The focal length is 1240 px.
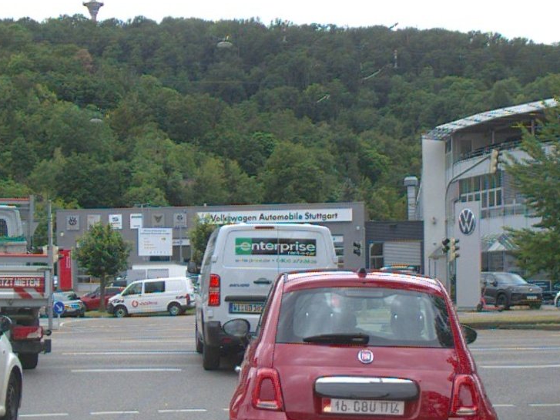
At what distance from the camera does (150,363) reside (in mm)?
18555

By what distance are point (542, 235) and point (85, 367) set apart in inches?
2428

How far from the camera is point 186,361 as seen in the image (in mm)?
19029

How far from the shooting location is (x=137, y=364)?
60.8 ft

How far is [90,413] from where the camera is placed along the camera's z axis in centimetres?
1265

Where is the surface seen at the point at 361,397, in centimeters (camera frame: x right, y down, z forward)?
(45, 100, 696)

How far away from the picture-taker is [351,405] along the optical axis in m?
7.01

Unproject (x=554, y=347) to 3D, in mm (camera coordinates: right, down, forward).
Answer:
(4870, 2341, 22381)

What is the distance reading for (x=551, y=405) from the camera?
45.7ft

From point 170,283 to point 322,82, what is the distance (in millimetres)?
39699

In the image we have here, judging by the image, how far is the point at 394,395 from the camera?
6.93 m

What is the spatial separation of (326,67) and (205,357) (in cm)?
1419

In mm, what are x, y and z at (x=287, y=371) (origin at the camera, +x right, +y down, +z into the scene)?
(44, 878, 7073)

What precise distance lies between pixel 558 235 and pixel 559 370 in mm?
59567

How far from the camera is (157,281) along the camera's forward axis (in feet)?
221

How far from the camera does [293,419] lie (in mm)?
6907
